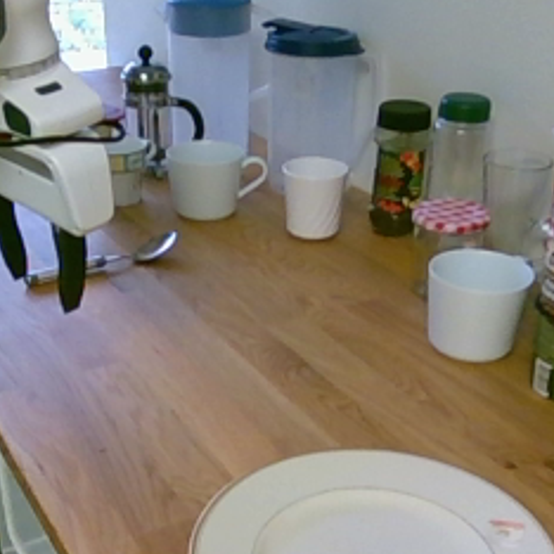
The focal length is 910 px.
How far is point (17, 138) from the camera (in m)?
0.712
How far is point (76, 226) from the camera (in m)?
0.727
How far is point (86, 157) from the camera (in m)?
0.704
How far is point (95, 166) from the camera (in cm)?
71.2
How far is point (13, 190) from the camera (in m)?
0.781
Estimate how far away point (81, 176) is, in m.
0.706
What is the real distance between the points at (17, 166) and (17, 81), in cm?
8.0
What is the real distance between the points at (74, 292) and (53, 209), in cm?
9.3
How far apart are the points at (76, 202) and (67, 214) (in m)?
0.021
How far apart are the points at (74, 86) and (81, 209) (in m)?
0.094
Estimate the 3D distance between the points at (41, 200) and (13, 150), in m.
0.049
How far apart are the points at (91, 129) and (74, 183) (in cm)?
4.8
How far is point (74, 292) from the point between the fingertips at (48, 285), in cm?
5.3
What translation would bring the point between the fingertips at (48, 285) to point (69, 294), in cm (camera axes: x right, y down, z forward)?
2.8, 1.4, -4.3
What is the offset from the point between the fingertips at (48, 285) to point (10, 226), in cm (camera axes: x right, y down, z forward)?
-3.3, -5.3, -1.1
